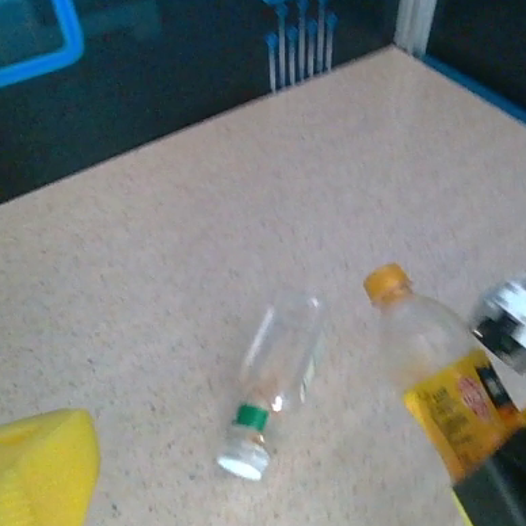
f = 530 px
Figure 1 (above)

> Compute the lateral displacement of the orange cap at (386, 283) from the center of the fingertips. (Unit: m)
Right 0.050 metres.
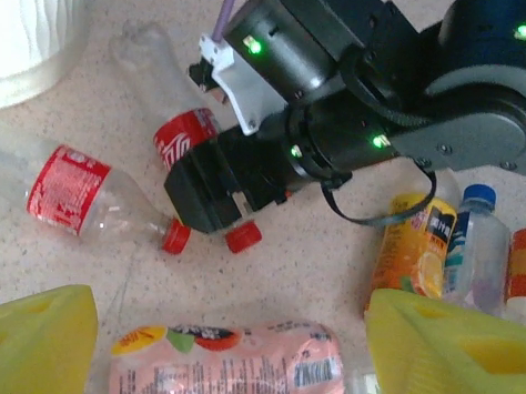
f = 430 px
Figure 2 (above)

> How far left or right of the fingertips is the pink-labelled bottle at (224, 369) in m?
Left 0.003 metres.
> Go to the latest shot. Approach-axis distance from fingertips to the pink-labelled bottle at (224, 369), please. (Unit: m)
Around 0.128 metres.
